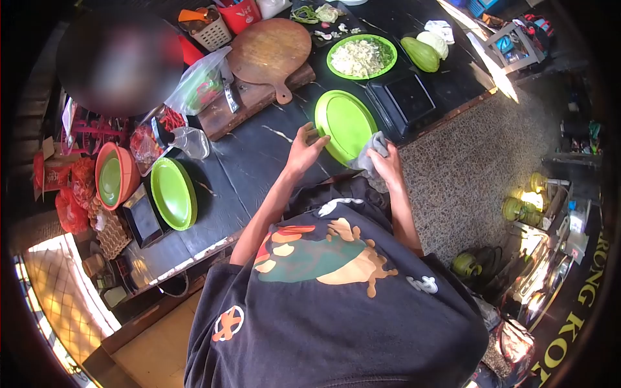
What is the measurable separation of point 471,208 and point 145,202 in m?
2.214

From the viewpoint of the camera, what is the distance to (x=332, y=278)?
225mm

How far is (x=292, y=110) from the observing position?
21.44 inches

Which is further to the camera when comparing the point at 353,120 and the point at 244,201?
the point at 244,201

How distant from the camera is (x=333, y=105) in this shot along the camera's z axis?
0.507 meters

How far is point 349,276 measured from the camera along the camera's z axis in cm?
22.1

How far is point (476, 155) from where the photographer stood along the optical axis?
130.2cm

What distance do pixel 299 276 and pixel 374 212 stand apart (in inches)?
8.26

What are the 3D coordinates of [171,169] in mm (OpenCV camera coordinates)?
(-438, -72, 503)

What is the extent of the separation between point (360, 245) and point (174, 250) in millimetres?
679

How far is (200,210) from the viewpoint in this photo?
0.573 metres

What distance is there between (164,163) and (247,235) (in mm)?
394

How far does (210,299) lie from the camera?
28.6cm

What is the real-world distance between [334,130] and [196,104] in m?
0.418

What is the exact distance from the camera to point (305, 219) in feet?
1.281

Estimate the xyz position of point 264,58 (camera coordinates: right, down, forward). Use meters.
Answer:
(-0.141, -0.396, 0.473)

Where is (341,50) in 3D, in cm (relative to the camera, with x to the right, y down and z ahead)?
(9.0, -43.6, 48.9)

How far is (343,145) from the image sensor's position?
52.4cm

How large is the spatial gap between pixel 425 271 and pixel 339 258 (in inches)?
4.97
